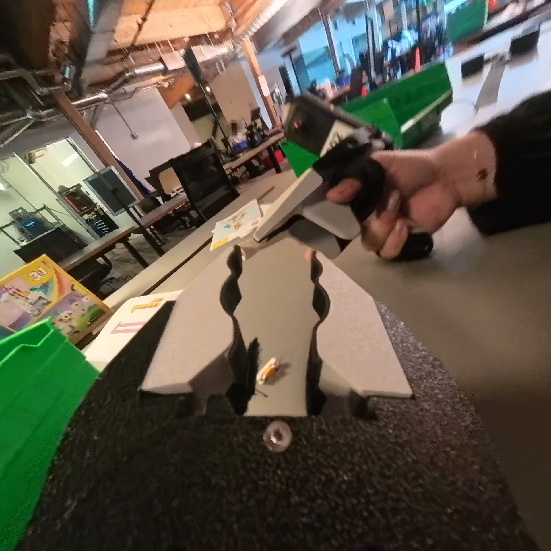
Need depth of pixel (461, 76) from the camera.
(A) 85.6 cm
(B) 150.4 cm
(A) 85.6 cm
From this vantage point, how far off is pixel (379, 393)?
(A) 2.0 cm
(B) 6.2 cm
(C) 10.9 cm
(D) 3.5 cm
(B) 6.2 cm
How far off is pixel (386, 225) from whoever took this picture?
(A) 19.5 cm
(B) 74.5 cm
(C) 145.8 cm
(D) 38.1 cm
(A) 19.5 cm
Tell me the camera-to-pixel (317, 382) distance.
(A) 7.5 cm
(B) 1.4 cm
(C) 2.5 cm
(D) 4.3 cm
(A) 7.5 cm
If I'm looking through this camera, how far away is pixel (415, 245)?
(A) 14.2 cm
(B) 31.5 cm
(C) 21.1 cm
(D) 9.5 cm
(C) 21.1 cm
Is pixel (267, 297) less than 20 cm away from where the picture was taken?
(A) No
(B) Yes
(A) No
